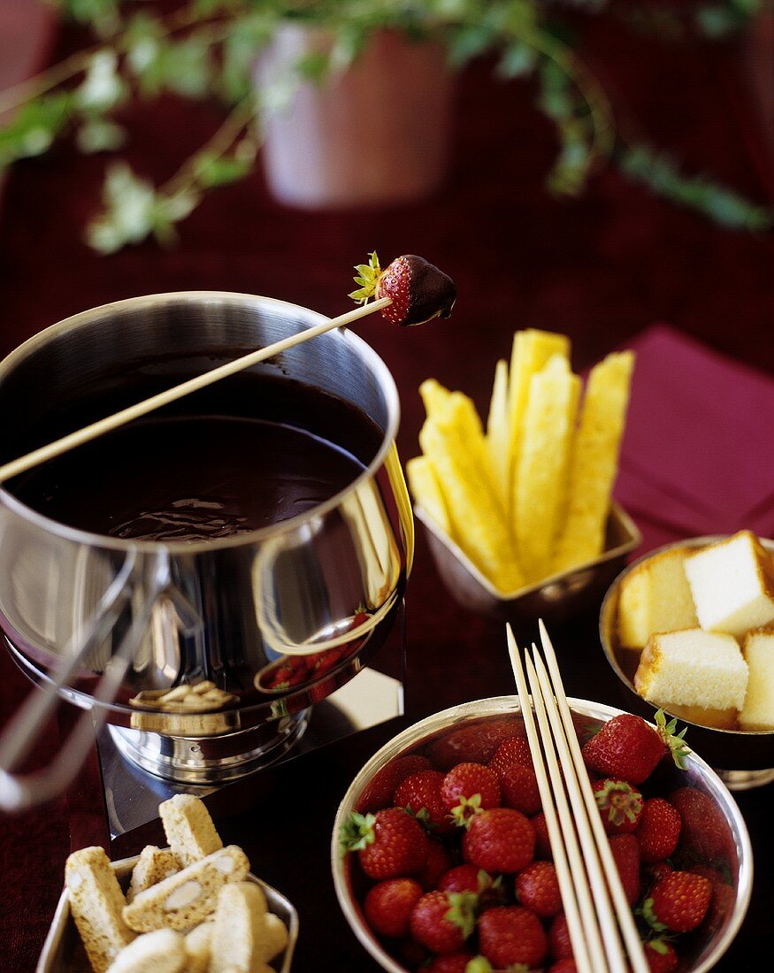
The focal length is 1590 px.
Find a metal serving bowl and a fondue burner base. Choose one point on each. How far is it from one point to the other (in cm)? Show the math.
Metal serving bowl: pixel (540, 593), depth: about 66.7 cm
Fondue burner base: pixel (234, 755), depth: about 62.6 cm
Gap in the image plane: about 13.9 cm
Depth gap = 66.7 - 62.6 = 4.1 cm
Straight-line distance = sqrt(gap in the image plane^2 + depth gap^2) = sqrt(13.9^2 + 4.1^2) = 14.5 cm
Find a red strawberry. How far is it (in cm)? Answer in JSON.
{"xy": [406, 289], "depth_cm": 58.9}
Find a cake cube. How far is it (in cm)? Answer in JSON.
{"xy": [693, 670], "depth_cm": 61.4}
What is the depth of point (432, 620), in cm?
72.0
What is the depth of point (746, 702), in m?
0.622
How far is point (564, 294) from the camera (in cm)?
95.5
